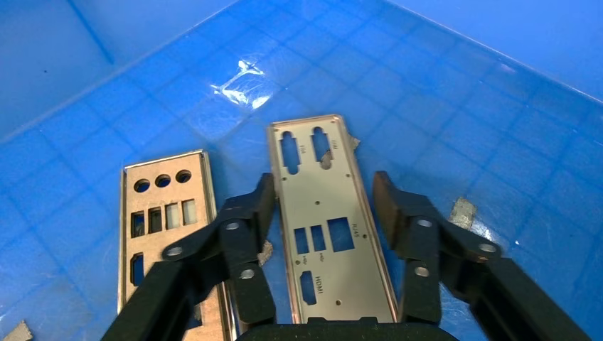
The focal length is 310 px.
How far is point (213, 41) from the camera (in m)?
0.228
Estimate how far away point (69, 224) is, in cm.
16.0
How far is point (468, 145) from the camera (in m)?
0.186
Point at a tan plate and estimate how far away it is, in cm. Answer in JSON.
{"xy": [161, 220], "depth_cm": 16.0}
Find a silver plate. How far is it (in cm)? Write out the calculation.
Location: (331, 228)
Edges: (283, 229), (371, 217)
Size in pixels = √((371 − 283)² + (229 − 217)²) = 89 px
Real size ≈ 4.7 cm
Distance from the camera = focal length × real size / size in pixels = 310 × 4.7 / 89 = 16.4 cm
